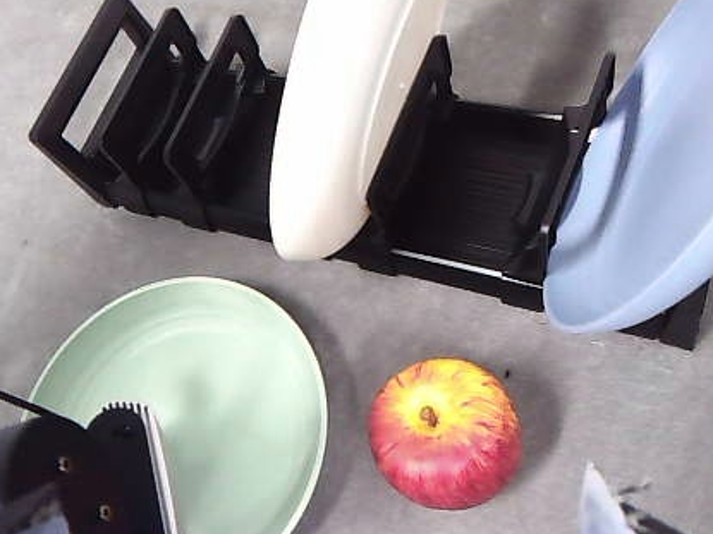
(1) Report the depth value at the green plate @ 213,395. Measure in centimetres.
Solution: Maybe 47.2 cm.
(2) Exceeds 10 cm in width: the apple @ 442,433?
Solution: no
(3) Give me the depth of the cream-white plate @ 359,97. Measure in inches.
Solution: It's roughly 12.4 in from the lens.
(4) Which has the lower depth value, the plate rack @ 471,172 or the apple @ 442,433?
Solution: It looks like the apple is nearer.
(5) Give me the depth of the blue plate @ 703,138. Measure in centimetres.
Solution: 34.9 cm.
